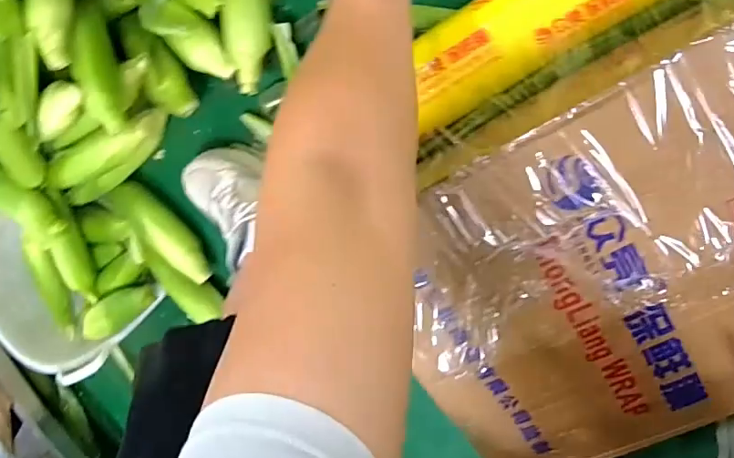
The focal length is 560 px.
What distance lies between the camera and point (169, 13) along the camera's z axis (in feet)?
2.011

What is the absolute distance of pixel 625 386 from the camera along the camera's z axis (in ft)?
1.363

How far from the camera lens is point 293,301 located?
0.782 feet

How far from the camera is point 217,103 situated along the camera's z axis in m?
0.701

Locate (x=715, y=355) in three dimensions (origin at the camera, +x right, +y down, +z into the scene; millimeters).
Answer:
(273, 104, 375)

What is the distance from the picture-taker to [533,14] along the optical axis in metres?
0.445

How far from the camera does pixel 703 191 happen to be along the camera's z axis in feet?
1.091

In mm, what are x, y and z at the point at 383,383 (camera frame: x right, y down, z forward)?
(5, 63, 222)

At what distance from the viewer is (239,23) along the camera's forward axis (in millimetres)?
582

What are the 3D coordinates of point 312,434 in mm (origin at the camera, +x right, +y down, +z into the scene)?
(-21, 70, 183)

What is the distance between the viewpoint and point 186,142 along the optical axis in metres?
0.740

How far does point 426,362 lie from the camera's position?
0.469 m
